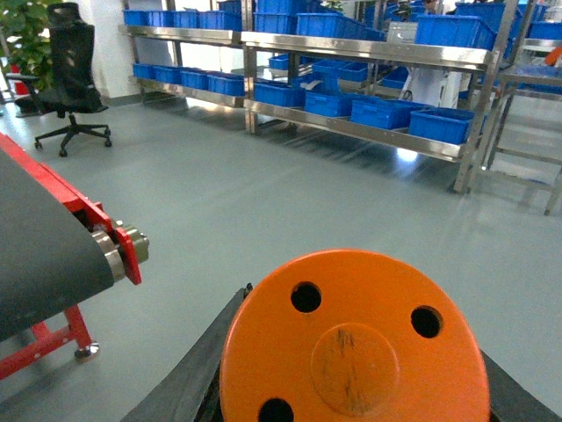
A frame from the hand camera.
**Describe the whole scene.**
A large indoor space with a smooth grey floor has metal shelving along the back, holding many blue bins. A black chair on wheels stands at the upper left, with part of a conveyor with a dark belt and red frame below it. A round orange object with dark holes fills the bottom of the view, close to the camera.

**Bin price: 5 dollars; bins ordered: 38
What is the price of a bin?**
The price of a bin is 5 dollars.

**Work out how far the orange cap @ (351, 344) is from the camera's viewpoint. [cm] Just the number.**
6.5

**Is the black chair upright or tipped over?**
Upright

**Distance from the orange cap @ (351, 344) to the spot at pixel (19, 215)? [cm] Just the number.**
64.7

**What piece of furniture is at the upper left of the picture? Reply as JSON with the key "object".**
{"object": "office chair"}

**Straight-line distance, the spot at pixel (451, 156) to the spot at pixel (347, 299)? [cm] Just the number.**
245.8

